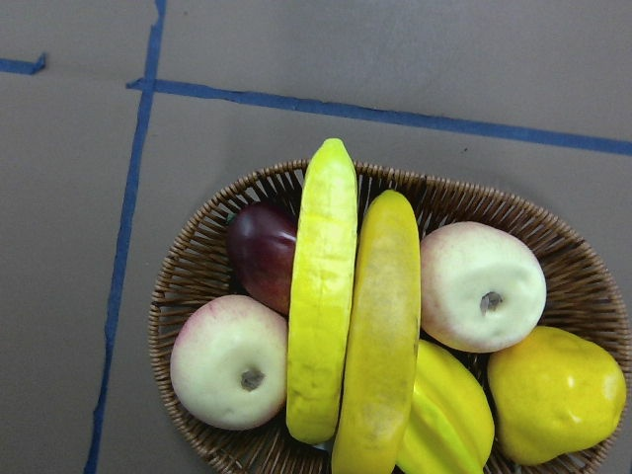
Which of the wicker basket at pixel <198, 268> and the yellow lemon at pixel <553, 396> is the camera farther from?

wicker basket

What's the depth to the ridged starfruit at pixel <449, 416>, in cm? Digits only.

26

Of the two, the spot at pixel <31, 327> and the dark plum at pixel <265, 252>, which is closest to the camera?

dark plum at pixel <265, 252>

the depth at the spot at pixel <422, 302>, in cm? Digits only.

27

